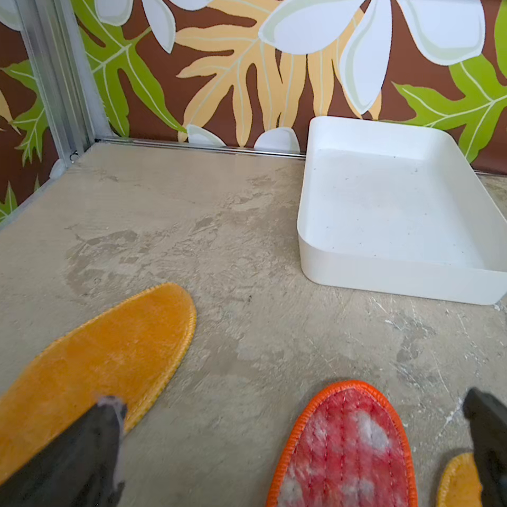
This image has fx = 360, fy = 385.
Question: To reach the orange-rimmed red-white insole located at <341, 491> starting at the orange-yellow insole located at <120, 357>, which would be the wrong way to move in the image, right or left?
Answer: Left.

Question: If the gripper drifted off the orange-rimmed red-white insole located at <341, 491> and ended up over the orange-yellow insole located at <120, 357>, which way did it drift, right or left?
Answer: Left.

